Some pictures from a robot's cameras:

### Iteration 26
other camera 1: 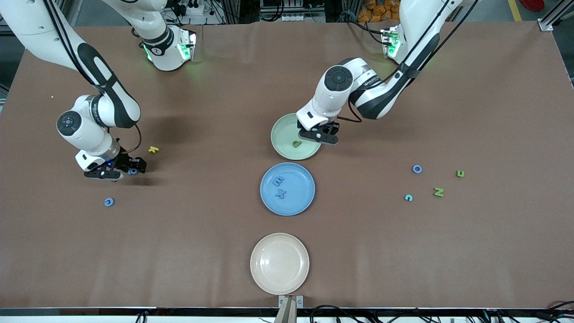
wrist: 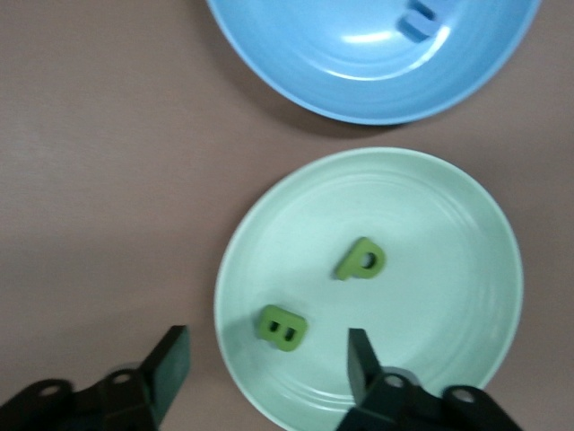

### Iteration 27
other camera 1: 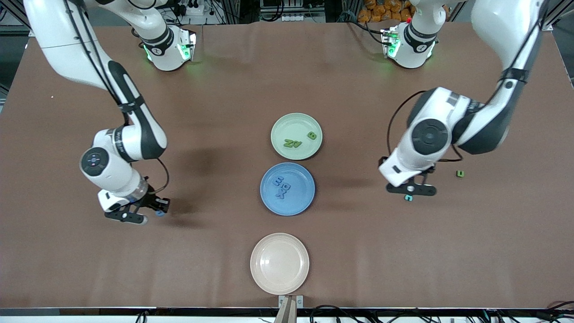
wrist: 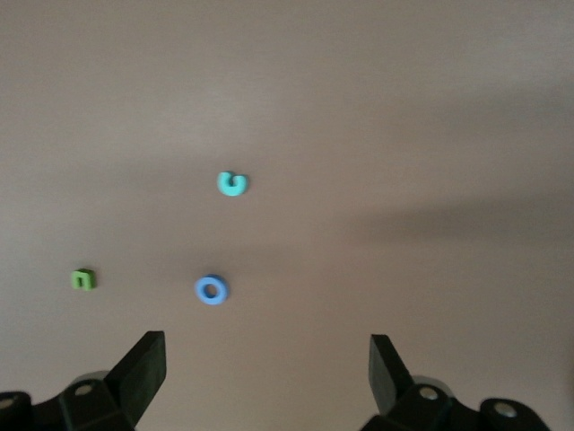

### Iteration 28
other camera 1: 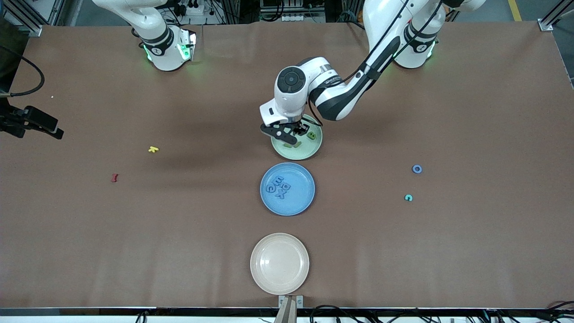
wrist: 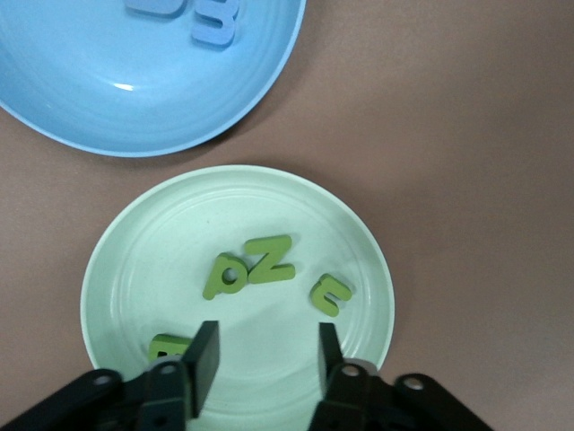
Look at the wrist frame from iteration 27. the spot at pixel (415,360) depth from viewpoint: 13.8 inches.
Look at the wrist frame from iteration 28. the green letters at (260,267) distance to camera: 8.9 inches.
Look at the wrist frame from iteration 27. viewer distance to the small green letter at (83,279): 15.6 inches.
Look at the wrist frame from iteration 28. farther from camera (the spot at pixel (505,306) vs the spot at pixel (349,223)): The spot at pixel (505,306).
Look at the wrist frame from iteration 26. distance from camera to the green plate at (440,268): 9.4 inches.
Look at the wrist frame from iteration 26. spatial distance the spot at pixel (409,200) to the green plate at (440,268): 2.2 inches.
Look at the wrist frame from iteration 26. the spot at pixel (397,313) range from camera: 9.6 inches.
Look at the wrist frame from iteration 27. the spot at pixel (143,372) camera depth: 5.0 inches.
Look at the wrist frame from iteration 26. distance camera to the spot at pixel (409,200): 9.0 inches.
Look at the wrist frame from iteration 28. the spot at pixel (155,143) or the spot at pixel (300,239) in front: The spot at pixel (155,143).
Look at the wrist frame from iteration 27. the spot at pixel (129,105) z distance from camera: 13.1 inches.
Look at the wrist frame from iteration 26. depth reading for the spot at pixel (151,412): 3.5 inches.
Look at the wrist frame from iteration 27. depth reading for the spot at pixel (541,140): 10.7 inches.
